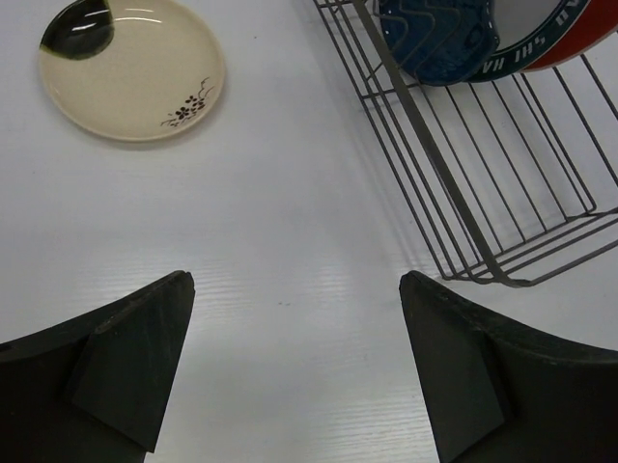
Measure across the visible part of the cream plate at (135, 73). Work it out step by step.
Actual size ≈ 14.9 cm
Opposite edges: (41, 71), (225, 71)
Apparent size = 225 - 41 = 184 px
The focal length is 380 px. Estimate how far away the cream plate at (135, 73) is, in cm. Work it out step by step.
Distance = focal length · actual size / apparent size = 380 · 14.9 / 184 = 30.8 cm
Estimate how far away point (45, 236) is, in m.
0.29
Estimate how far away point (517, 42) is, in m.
0.33
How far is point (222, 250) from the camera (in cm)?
32.0
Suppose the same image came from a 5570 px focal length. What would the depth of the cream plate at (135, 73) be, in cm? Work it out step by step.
Distance = focal length · actual size / apparent size = 5570 · 14.9 / 184 = 451.0 cm
